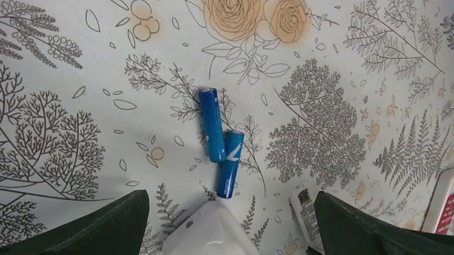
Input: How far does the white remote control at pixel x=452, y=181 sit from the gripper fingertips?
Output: 35.4 centimetres
